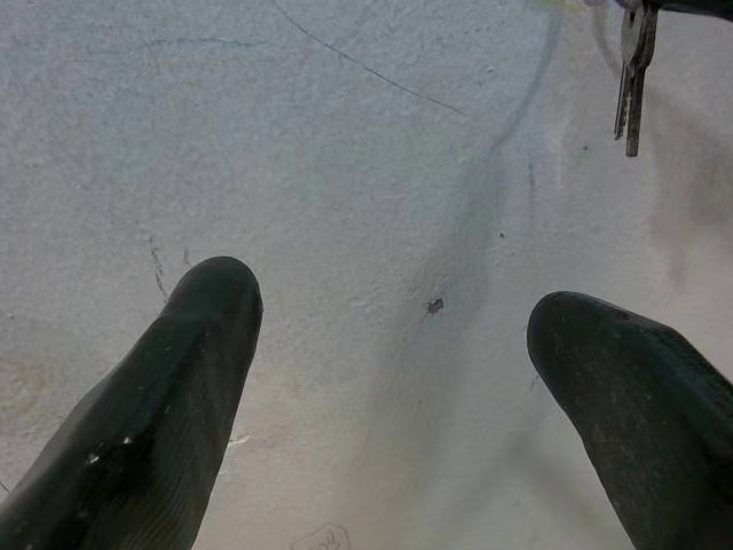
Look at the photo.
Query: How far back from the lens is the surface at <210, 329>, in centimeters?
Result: 7.4 cm
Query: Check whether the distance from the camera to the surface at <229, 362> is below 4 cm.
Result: No
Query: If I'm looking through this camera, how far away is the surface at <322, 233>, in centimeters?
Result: 18.1 cm
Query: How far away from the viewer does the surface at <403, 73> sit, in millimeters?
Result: 165 mm
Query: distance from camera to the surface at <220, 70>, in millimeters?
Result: 148 mm
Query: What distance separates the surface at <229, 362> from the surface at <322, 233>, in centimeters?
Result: 10.4 cm
